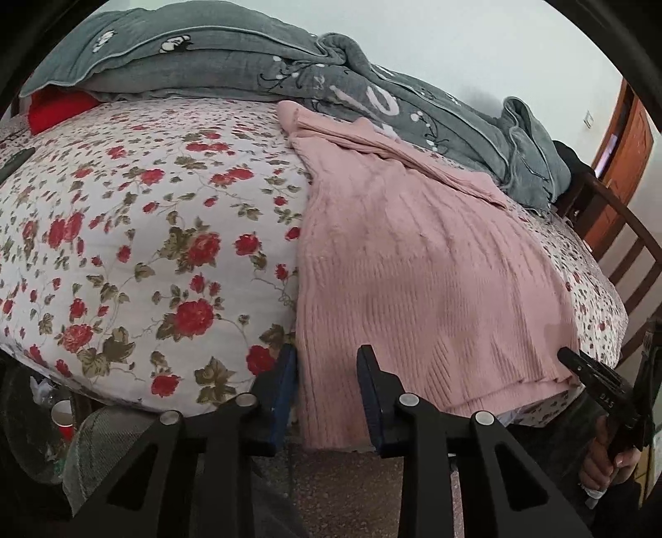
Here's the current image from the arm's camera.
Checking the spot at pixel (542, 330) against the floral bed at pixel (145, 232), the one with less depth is the floral bed at pixel (145, 232).
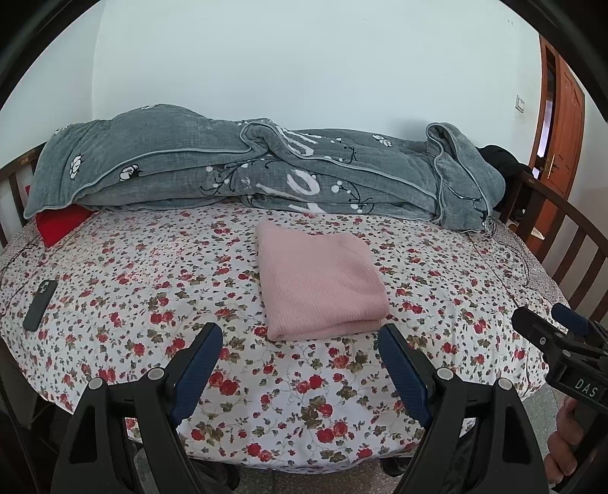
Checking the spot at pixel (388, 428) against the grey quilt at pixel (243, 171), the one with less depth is the spot at pixel (388, 428).
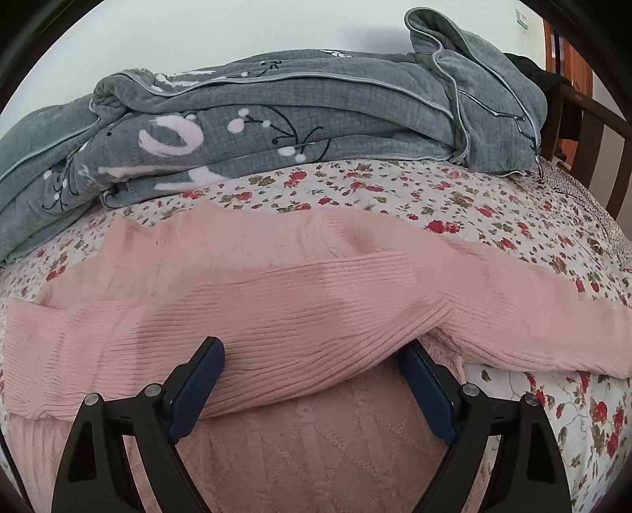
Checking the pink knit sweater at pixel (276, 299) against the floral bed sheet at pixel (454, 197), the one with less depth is the pink knit sweater.
